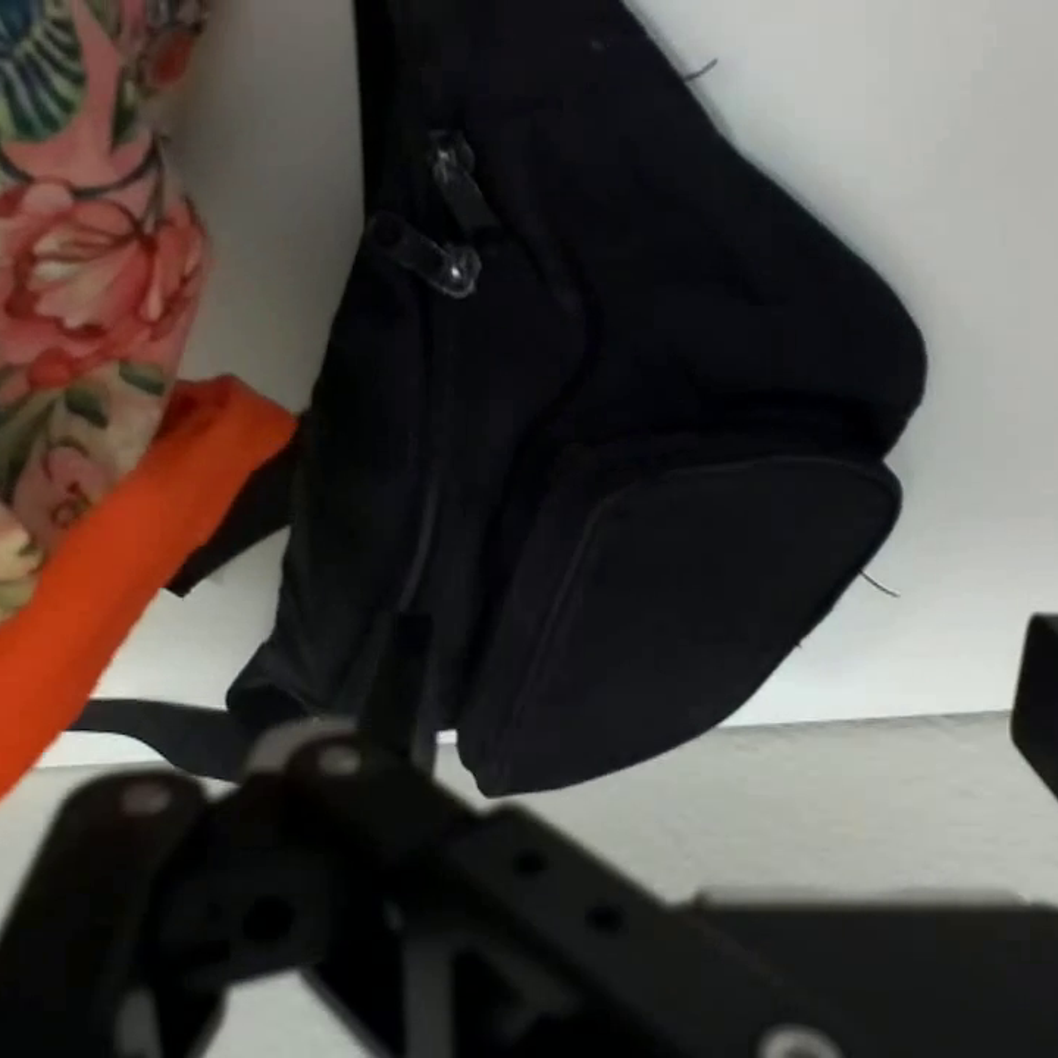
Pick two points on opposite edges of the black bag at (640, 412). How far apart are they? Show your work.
Actual size ≈ 16.0 cm
Opposite edges: (328, 355), (882, 457)
Apparent size = √((882 - 328)² + (457 - 355)²) = 563 px
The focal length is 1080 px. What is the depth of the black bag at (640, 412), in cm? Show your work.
Depth = focal length · actual size / apparent size = 1080 · 16.0 / 563 = 30.7 cm
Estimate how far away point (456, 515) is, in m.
0.31
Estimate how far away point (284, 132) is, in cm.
28.9
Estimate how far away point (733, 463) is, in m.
0.29
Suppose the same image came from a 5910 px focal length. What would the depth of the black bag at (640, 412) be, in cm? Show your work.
Depth = focal length · actual size / apparent size = 5910 · 16.0 / 563 = 168.0 cm
